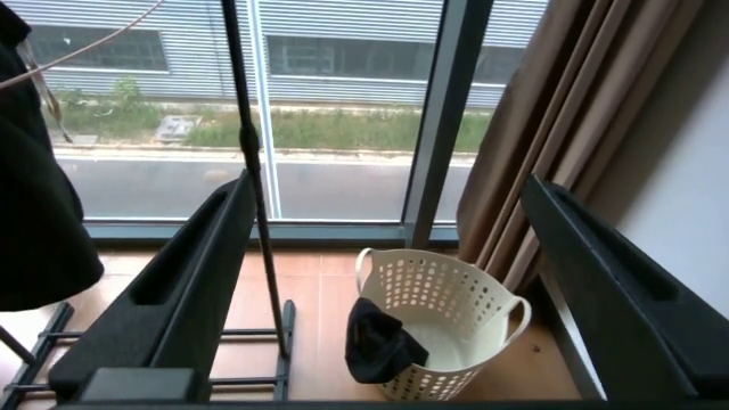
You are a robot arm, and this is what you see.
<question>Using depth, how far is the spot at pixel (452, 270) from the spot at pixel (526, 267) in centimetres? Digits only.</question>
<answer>27.2</answer>
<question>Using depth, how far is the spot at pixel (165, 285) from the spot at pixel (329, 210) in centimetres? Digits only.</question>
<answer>131.8</answer>
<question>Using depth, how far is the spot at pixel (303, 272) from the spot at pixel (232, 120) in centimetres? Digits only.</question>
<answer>55.8</answer>
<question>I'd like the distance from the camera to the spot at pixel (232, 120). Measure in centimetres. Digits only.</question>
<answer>115.8</answer>
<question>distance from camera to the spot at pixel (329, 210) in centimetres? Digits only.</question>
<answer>141.9</answer>
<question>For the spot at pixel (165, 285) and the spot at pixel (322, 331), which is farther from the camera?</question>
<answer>spot at pixel (322, 331)</answer>
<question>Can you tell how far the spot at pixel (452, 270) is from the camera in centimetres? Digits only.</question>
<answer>110.2</answer>
